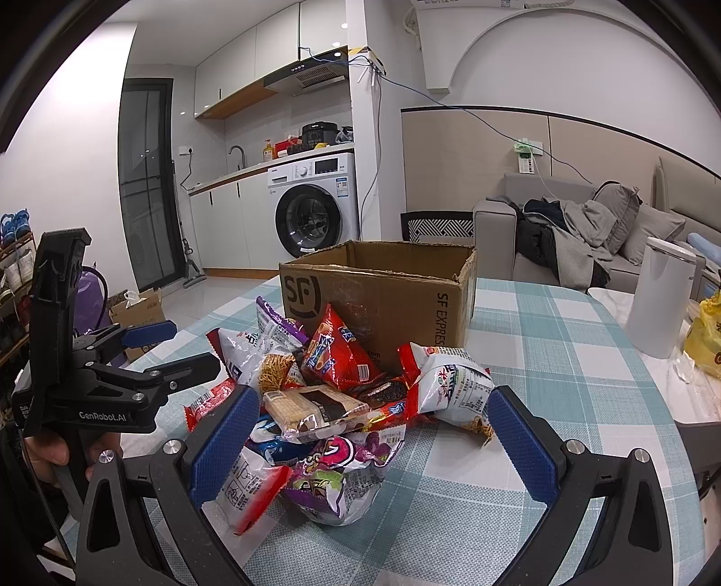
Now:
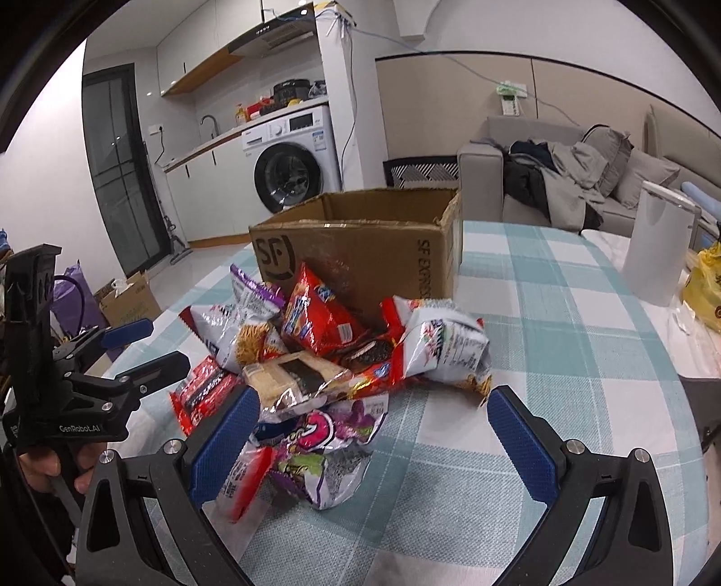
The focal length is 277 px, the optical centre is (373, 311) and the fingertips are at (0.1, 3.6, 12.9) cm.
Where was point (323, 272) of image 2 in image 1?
[346, 315]
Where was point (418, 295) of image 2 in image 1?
[433, 343]
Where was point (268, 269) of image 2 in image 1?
[293, 307]
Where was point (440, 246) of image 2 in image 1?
[457, 300]
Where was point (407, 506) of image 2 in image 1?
[411, 531]
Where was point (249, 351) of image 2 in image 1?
[273, 378]
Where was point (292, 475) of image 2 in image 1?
[313, 488]
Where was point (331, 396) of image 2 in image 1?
[350, 425]
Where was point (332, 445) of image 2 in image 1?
[352, 465]
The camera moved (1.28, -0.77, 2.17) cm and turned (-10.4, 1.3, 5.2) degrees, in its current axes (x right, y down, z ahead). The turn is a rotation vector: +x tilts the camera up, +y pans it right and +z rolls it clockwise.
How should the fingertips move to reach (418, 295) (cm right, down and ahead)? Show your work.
Match in image 1: (433, 343)
Lens distortion: small
With the camera's turn undone = (433, 343) rotated by (10.4, -1.3, -5.2) degrees = (427, 287)
Parallax in x = 427 - 418 = 9 px, too small to triangulate
Depth ≈ 23.6 cm
Right of the camera = (x - centre x) · depth / focal length = (418 - 373) · 23.6 / 277 = 3.8 cm
Down from the camera = (y - centre y) · depth / focal length = (295 - 311) · 23.6 / 277 = -1.4 cm
From the fingertips = (right, down, depth) - fingertips = (3.8, -1.4, 23.6) - (0.1, 3.6, 12.9) = (3.7, -5.0, 10.7) cm
Would the fingertips close on that exact spot? no
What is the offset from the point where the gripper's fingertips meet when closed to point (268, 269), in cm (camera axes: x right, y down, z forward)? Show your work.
Match in image 1: (293, 307)
Lens distortion: too large to triangulate
Depth ≈ 30.0 cm
Right of the camera ≈ -12.0 cm
Down from the camera ≈ -4.8 cm
From the fingertips = (right, down, depth) - fingertips = (-12.0, -4.8, 30.0) - (0.1, 3.6, 12.9) = (-12.1, -8.4, 17.1) cm
Would the fingertips close on that exact spot? no
